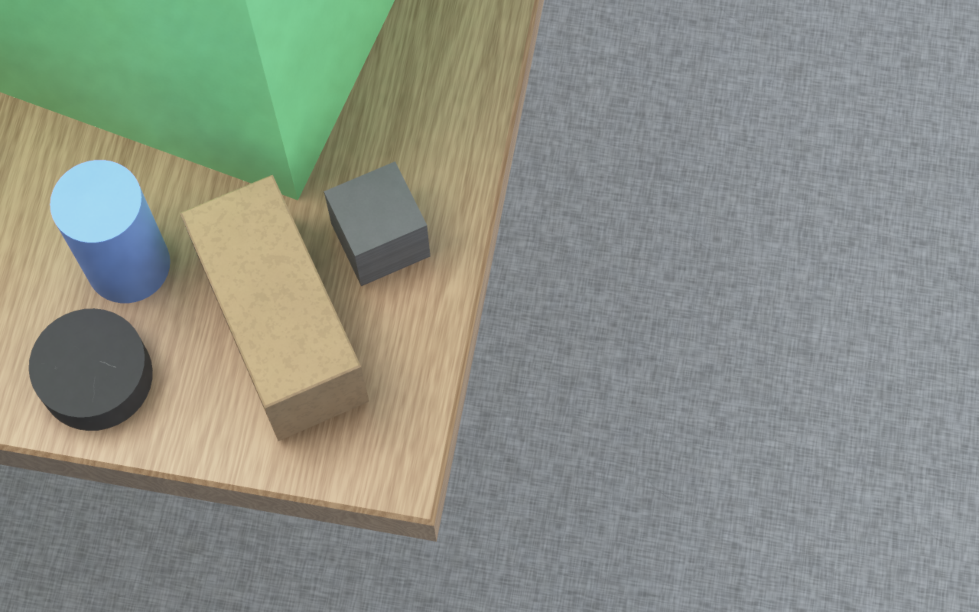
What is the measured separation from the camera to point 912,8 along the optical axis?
157.3cm

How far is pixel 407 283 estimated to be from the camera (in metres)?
0.774

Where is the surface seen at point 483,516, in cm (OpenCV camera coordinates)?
(-0.5, 16.7, 140.5)

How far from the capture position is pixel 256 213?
0.738 metres

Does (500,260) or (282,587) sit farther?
(500,260)

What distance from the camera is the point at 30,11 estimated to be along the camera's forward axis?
717 mm

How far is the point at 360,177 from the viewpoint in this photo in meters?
0.757

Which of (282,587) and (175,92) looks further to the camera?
(282,587)

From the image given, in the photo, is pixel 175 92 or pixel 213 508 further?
pixel 213 508

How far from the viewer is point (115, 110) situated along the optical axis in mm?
777

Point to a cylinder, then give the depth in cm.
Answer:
[111, 230], 71.4 cm

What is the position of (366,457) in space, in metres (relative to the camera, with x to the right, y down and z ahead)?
(-0.052, 0.063, 0.745)

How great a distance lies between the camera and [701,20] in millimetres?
1571

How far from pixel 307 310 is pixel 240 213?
0.053 metres

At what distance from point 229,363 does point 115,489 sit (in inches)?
27.26

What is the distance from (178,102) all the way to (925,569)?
84.7 centimetres

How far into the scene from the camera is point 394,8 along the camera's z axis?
82.6cm

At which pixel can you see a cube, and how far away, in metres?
(378, 223), 0.749 metres
